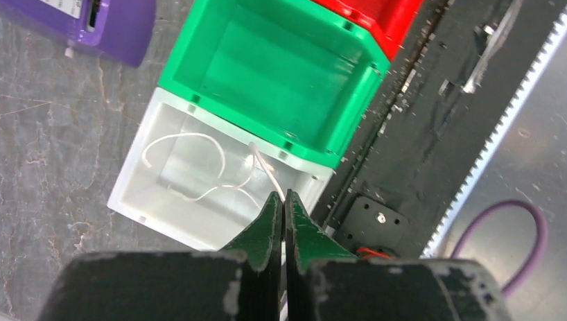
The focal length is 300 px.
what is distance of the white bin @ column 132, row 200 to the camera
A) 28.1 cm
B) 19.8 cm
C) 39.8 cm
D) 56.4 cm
A)

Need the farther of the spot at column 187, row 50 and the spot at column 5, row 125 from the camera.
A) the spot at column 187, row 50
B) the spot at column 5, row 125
B)

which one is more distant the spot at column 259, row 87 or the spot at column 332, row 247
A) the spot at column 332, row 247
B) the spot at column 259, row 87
B)

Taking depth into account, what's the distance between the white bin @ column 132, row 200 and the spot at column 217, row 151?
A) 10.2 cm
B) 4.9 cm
A)

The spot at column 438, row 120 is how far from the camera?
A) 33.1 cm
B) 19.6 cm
A)

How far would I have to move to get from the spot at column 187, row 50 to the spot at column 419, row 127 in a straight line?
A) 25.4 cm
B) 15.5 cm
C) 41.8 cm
A)

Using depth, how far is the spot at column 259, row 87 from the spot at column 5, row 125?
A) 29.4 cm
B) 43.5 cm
A)

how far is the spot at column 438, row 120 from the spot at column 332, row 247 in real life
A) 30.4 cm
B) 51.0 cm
A)

